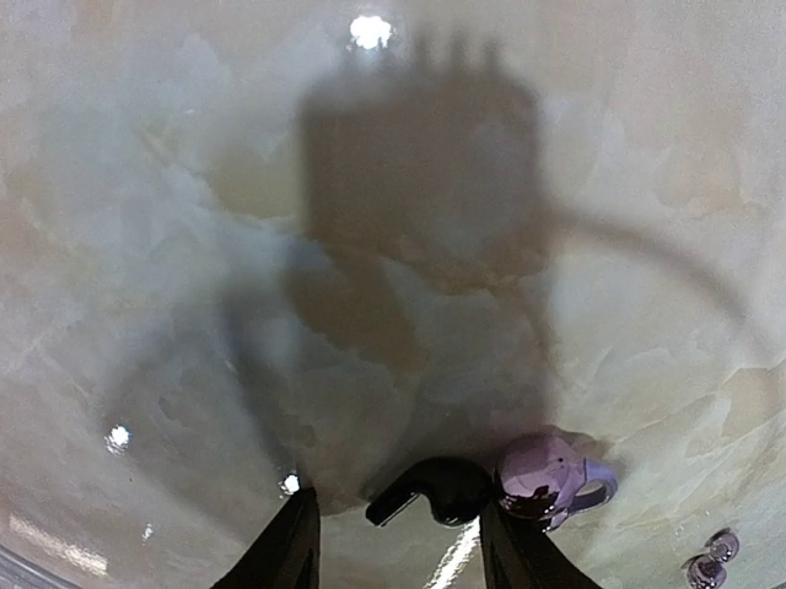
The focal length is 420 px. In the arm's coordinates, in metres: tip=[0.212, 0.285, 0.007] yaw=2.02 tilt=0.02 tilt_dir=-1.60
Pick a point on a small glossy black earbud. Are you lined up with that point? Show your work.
Small glossy black earbud: at (455, 484)
Going straight down, the gripper lands at: (399, 508)
Gap right in the image ~ 0.012 m
Gap up in the image ~ 0.013 m
Image right, in the arm's axes = (cos(yaw), sin(yaw)) = (cos(2.02), sin(2.02)) = (-0.434, 0.901)
Image up, in the arm's axes = (-sin(yaw), cos(yaw)) = (-0.901, -0.434)
Move = gap right * image right + gap up * image up = 0.012 * (-0.434, 0.901) + 0.013 * (-0.901, -0.434) = (-0.017, 0.005) m
New position = tip + move = (0.212, 0.285) + (-0.017, 0.005) = (0.195, 0.290) m
Length of the move = sqrt((-0.017)**2 + 0.005**2) = 0.018 m
Lined up (within 0.02 m)? 0.018 < 0.02, so yes
